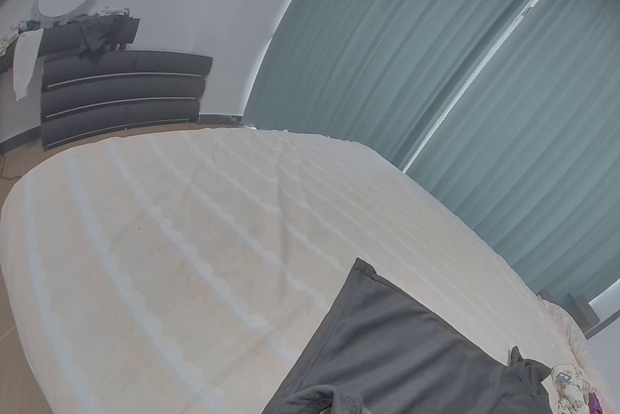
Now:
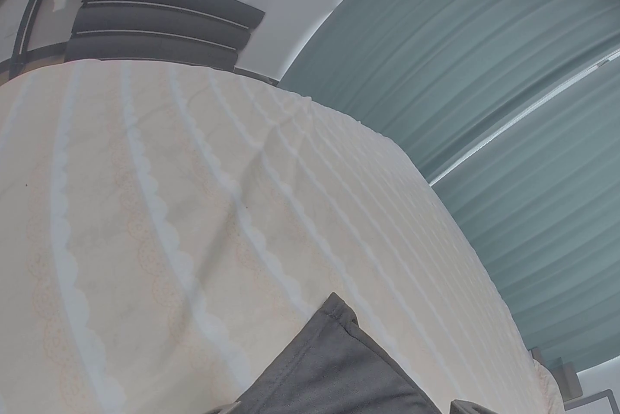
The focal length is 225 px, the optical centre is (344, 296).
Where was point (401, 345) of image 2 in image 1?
[409, 287]
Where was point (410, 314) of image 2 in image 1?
[410, 268]
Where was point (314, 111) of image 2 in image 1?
[294, 141]
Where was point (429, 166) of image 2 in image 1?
[399, 154]
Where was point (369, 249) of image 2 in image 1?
[369, 232]
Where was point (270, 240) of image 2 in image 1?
[310, 237]
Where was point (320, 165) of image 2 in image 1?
[317, 183]
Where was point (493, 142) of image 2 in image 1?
[448, 117]
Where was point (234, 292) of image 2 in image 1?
[303, 267]
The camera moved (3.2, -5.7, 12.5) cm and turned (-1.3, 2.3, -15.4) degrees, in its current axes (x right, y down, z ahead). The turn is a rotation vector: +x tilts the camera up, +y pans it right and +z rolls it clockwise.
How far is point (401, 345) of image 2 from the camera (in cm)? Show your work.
Same point in image 1: (409, 287)
Lens distortion: small
With the camera's turn undone = (409, 287) rotated by (1.3, -2.3, 15.4) degrees = (400, 298)
Shift in y = 298 - 345 = -47 px
Pixels from centre = 298 - 296 = 2 px
Depth = (focal length * move down - pixels from centre * move ahead) / shift = (225 * (-5.7) - 2 * 12.5) / (-47) = (-1282.5 - 25) / (-47) = -1307.5 / (-47) = 27.8 cm
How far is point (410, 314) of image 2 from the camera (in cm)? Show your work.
Same point in image 1: (410, 268)
Lens distortion: small
With the camera's turn undone = (410, 268) rotated by (1.3, -2.3, 15.4) degrees = (406, 280)
Shift in y = 280 - 314 = -34 px
Pixels from centre = 280 - 296 = -16 px
Depth = (focal length * move down - pixels from centre * move ahead) / shift = (225 * (-5.7) - (-16) * 12.5) / (-34) = (-1282.5 - (-200)) / (-34) = -1082.5 / (-34) = 31.8 cm
